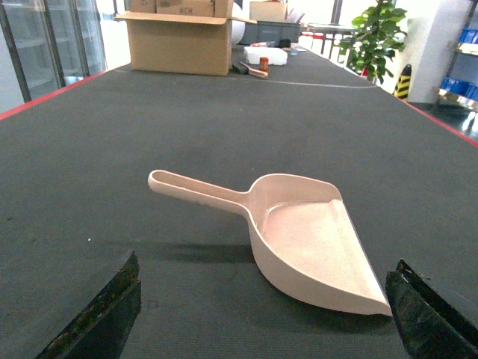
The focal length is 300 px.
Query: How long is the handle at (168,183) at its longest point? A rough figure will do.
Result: Based on the photo, the length of the handle at (168,183) is estimated at 12 cm.
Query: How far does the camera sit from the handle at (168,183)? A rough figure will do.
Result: The range from the camera to the handle at (168,183) is 37 cm.
